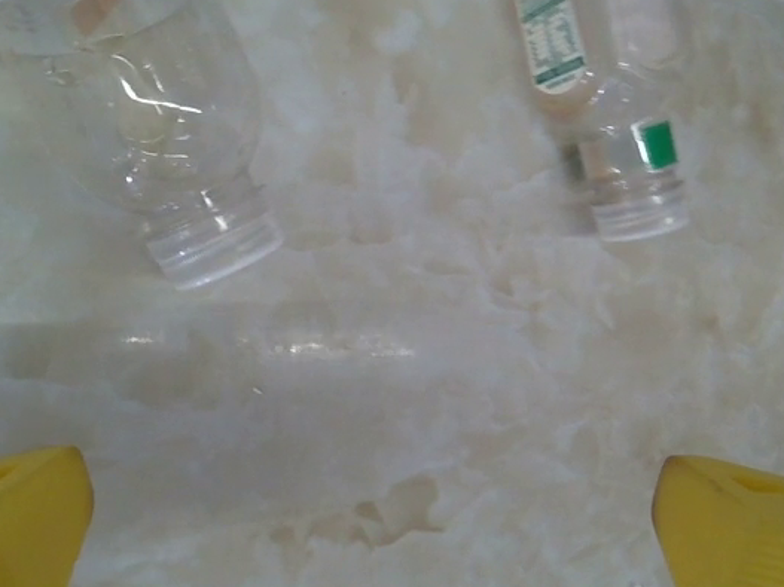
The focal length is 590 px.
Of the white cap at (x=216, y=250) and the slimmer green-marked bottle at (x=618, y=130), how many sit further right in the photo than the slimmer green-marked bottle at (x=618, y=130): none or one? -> none
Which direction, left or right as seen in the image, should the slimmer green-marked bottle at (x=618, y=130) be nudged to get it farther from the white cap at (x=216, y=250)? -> right
